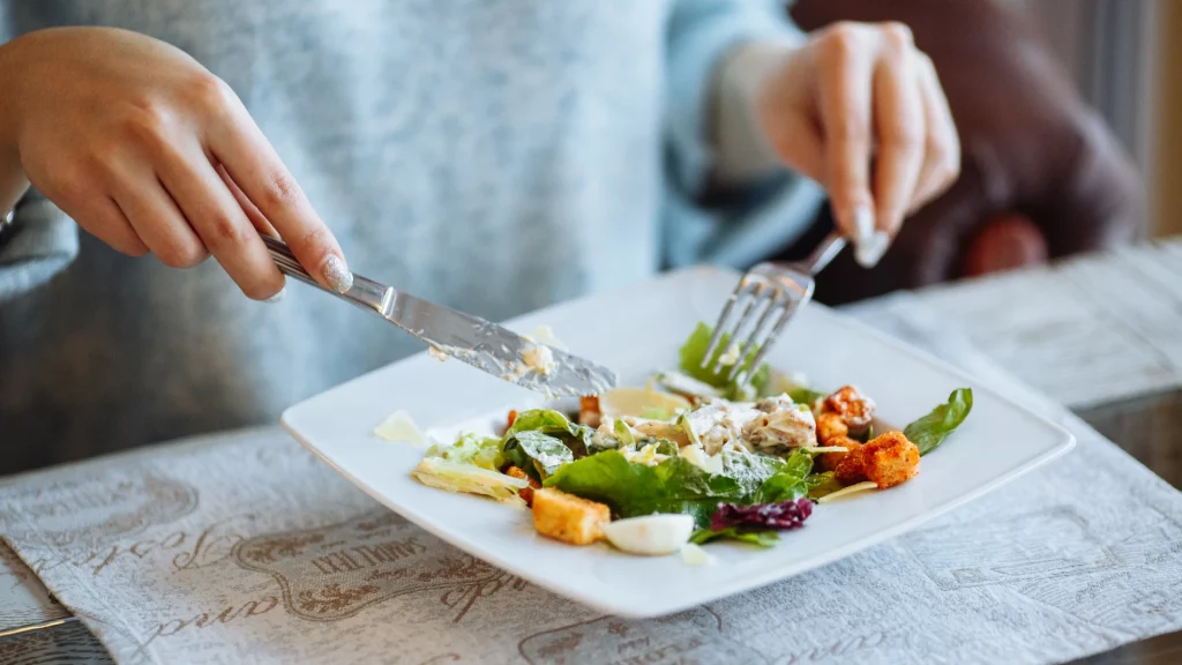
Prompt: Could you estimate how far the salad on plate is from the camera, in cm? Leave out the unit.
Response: 62.3

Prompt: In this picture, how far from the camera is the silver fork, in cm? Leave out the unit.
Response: 76.6

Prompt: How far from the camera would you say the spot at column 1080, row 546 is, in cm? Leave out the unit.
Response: 66.5

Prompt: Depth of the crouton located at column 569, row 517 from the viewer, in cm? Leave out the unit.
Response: 59.6

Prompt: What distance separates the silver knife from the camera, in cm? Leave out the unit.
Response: 67.9

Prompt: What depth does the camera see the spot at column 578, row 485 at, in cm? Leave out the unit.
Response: 62.2

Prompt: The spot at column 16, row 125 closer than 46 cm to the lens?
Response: No

